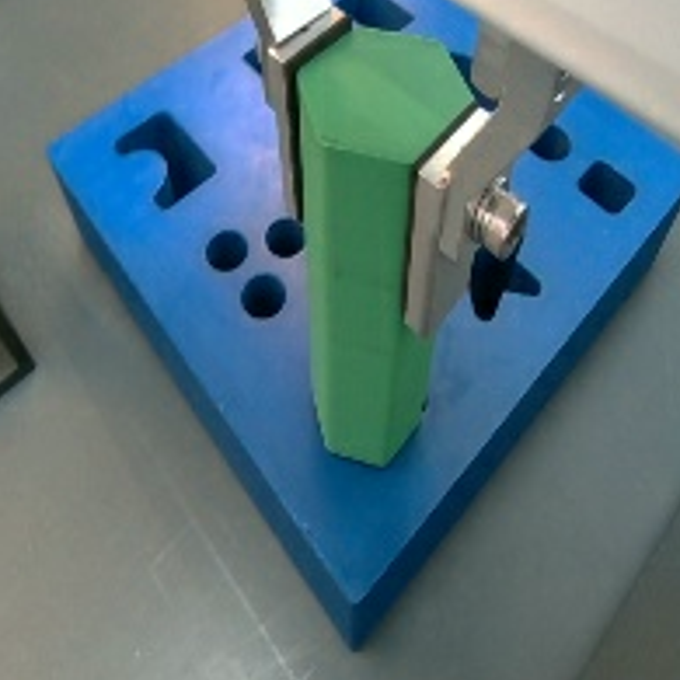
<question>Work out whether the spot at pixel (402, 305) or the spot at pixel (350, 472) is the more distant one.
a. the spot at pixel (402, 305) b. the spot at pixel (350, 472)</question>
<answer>b</answer>
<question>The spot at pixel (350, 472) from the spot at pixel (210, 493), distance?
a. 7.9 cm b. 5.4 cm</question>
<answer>a</answer>
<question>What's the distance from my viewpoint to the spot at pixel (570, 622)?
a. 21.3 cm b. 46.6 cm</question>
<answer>a</answer>
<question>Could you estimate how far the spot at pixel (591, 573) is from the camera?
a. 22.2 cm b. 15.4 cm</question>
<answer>a</answer>
